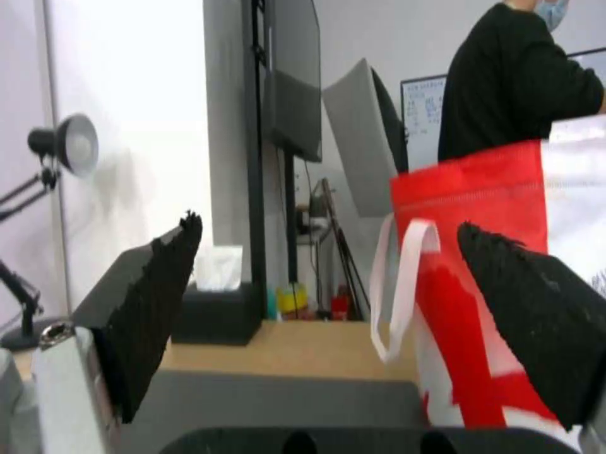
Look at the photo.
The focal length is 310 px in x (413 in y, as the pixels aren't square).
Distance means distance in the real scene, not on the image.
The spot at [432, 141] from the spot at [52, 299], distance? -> Roughly 261 centimetres.
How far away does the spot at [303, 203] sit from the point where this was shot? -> Roughly 283 centimetres.
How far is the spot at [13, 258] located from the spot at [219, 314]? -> Roughly 76 centimetres.
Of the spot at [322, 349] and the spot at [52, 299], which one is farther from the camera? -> The spot at [52, 299].
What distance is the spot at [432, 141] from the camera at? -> Roughly 260 centimetres.
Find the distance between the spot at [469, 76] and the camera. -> Roughly 107 centimetres.
